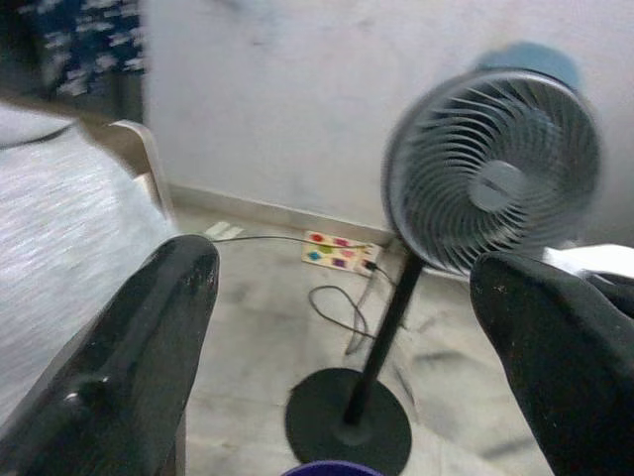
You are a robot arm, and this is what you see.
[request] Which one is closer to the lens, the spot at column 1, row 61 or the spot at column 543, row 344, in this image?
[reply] spot at column 543, row 344
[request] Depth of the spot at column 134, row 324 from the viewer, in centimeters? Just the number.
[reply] 6.2
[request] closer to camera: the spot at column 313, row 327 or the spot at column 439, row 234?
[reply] spot at column 439, row 234
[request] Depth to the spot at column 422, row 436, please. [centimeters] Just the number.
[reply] 92.1
